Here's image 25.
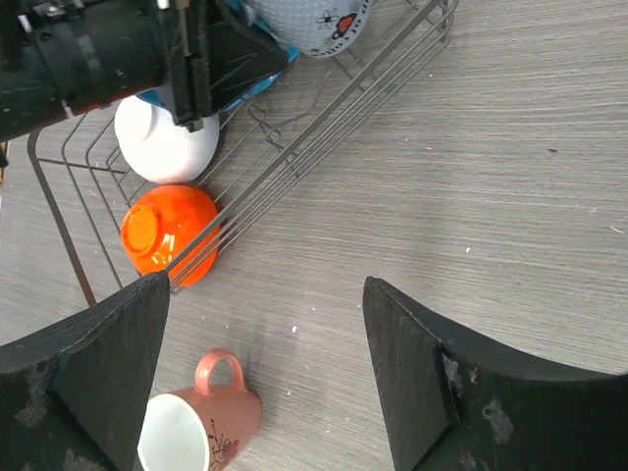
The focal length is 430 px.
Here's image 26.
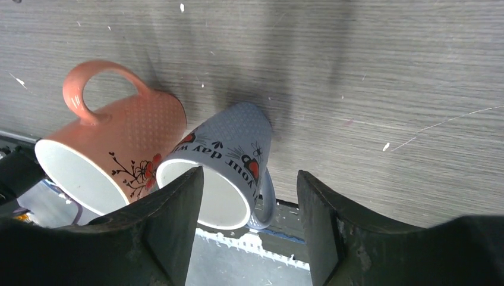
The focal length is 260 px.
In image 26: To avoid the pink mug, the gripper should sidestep right.
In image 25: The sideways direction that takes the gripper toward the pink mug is left.
